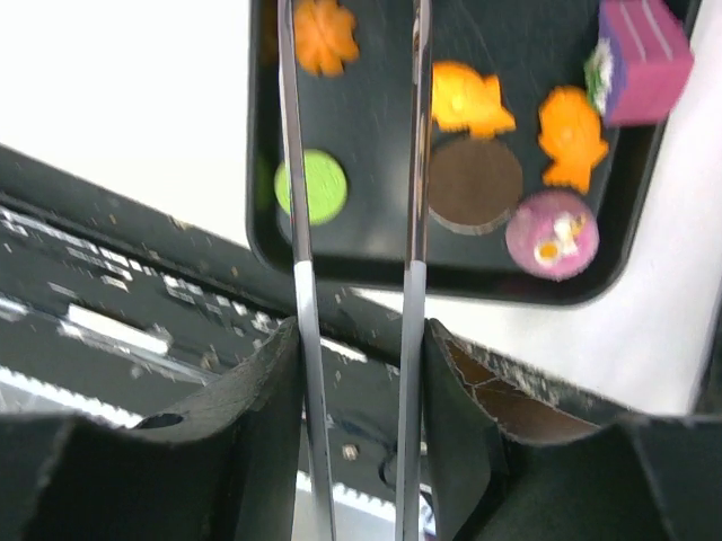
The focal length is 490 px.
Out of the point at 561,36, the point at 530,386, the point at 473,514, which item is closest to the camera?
the point at 473,514

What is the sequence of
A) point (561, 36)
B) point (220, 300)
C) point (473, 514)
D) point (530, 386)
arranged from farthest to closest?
point (530, 386), point (220, 300), point (561, 36), point (473, 514)

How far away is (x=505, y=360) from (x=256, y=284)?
0.192 metres

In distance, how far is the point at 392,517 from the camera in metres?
0.397

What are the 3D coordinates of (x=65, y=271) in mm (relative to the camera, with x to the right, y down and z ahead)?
(-199, 0, 331)

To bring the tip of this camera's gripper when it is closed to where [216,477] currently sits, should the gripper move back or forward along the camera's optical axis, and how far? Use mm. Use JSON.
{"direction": "back", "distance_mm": 93}

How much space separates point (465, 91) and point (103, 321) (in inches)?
11.19

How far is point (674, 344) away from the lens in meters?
0.351

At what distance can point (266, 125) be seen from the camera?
11.42 inches

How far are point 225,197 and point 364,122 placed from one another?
102 mm

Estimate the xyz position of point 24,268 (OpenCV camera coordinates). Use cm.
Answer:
(-22.6, -0.1, 32.9)

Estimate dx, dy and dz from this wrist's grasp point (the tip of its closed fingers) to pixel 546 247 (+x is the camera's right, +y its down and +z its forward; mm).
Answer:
(111, -31, 141)

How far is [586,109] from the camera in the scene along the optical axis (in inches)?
11.07

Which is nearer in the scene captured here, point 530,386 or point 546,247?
point 546,247

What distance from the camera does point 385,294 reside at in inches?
13.38

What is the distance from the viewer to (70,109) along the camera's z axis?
11.78 inches

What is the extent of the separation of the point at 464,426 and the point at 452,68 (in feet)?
0.827

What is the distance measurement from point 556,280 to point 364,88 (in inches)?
6.92

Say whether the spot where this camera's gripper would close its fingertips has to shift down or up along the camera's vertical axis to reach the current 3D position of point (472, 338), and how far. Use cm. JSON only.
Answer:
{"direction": "down", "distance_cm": 3.2}

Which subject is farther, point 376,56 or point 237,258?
point 237,258

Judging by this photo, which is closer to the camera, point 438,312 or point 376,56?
point 376,56

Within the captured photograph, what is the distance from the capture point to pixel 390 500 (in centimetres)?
38.9

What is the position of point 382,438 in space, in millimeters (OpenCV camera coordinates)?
(17, 129, 371)

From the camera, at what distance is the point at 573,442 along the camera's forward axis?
42 millimetres

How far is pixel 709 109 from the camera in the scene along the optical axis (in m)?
0.298

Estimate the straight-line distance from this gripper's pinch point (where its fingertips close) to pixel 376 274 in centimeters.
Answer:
17.0

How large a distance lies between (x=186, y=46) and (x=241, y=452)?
0.284m
